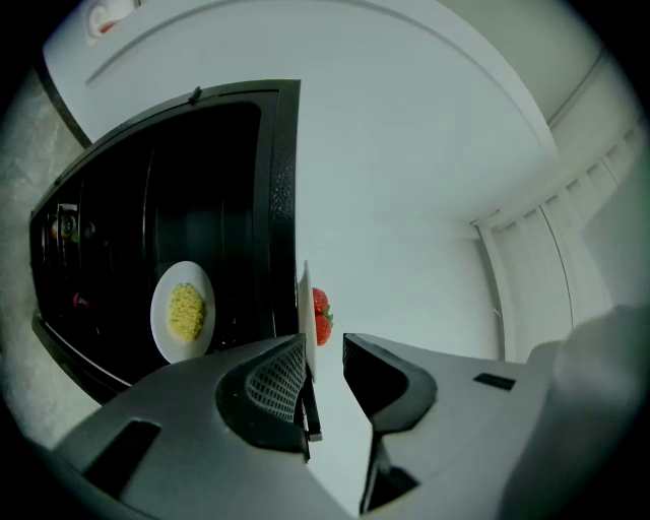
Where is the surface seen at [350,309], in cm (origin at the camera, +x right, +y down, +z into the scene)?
(13.1, 29.0, 84.0)

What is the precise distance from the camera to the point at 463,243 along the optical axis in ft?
3.723

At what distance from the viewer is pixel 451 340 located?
892mm

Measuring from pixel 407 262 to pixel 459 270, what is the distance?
57.0cm

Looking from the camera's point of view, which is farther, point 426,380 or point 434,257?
point 434,257

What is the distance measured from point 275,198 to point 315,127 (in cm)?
54.4

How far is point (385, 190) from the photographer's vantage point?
2.578 ft

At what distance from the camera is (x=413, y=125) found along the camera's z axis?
443mm

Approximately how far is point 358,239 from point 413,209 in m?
0.467

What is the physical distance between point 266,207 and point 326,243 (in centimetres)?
79.9

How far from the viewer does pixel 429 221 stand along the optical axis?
1089 mm

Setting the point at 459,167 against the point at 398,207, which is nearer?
the point at 459,167

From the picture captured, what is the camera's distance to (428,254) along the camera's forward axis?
1020 millimetres

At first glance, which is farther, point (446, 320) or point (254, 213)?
point (446, 320)

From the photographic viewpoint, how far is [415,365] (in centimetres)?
5.6

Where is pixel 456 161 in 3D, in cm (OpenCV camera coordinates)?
(67.5, -50.7, 58.1)

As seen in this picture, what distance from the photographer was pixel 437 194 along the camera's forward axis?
2.697ft
